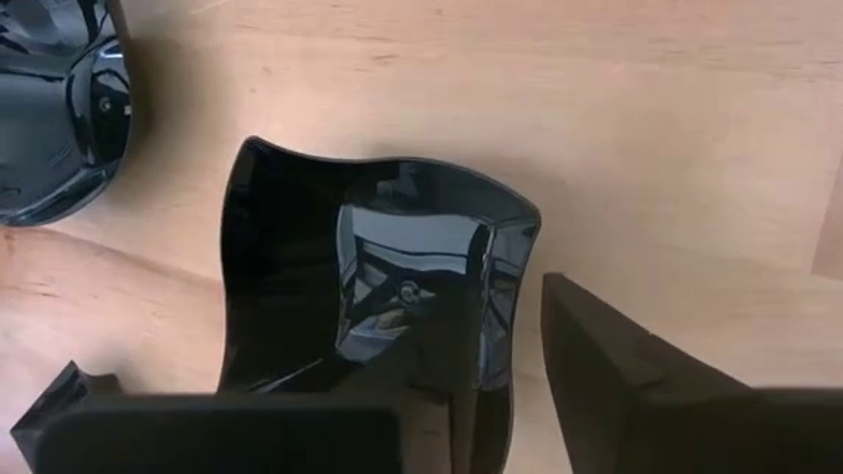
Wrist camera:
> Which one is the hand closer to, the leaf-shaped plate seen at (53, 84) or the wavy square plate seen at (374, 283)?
the wavy square plate
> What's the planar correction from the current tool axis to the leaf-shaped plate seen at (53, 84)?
left: 0.159 m, up: 0.039 m
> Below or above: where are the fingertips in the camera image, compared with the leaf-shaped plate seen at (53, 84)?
below
